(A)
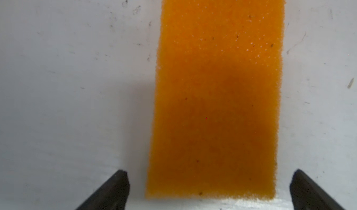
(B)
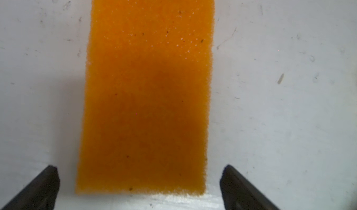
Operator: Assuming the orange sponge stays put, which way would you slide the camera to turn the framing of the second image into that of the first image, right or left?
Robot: left
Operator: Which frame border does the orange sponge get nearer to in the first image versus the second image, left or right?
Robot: right
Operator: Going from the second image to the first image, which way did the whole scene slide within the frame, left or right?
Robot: right
